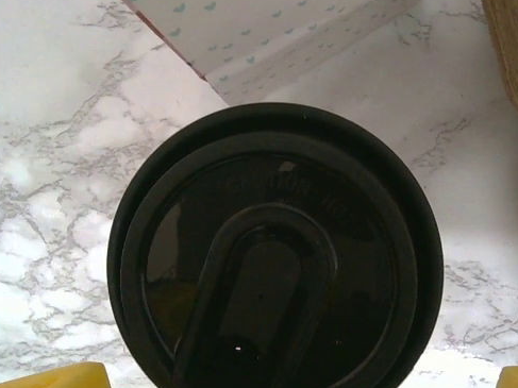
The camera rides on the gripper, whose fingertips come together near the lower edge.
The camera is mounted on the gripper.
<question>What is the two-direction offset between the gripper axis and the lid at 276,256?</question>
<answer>0.2 in to the left, then 1.0 in up</answer>
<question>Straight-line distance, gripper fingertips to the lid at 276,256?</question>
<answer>Approximately 1.1 in</answer>
